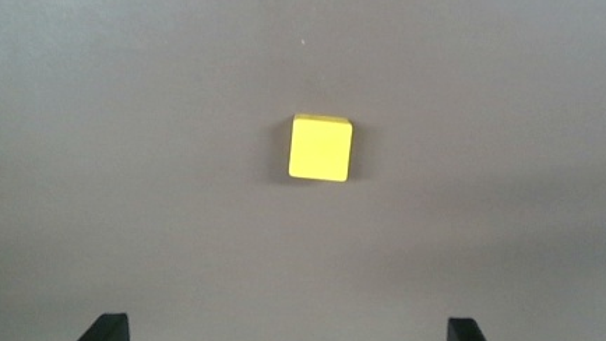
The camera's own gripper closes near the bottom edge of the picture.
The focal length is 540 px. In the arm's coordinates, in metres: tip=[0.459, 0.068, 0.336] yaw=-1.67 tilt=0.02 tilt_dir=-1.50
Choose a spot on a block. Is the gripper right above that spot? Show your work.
Block: pixel (320, 139)
Spot straight below the gripper: (304, 166)
Gap right in the image ≈ 0.014 m
Gap up in the image ≈ 0.023 m
Image right, in the arm's axes = (cos(yaw), sin(yaw)) = (cos(-1.67), sin(-1.67)) = (-0.099, -0.995)
Image up, in the arm's axes = (-sin(yaw), cos(yaw)) = (0.995, -0.099)
Move = gap right × image right + gap up × image up = 0.014 × (-0.099, -0.995) + 0.023 × (0.995, -0.099) = (0.021, -0.016) m
Target = tip + move = (0.459, 0.068) + (0.021, -0.016) = (0.480, 0.052) m
Length of the move = √(0.021² + (-0.016)²) = 0.026 m
Lined up (within 0.02 m)? 0.026 ≥ 0.02, so no
